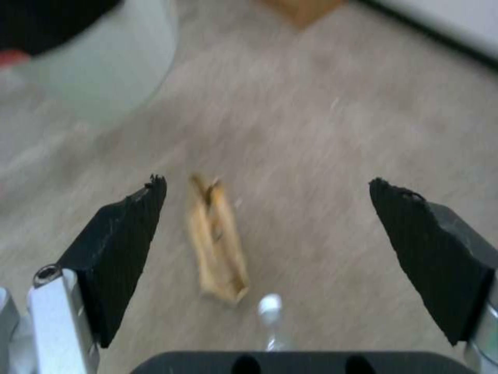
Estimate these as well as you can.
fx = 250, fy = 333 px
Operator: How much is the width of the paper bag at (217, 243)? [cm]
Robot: about 8.7 centimetres
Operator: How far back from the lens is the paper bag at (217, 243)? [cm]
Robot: about 43.1 centimetres
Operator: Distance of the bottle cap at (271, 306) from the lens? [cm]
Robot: about 41.9 centimetres
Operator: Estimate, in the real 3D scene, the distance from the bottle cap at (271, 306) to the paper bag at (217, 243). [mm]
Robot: about 119 millimetres
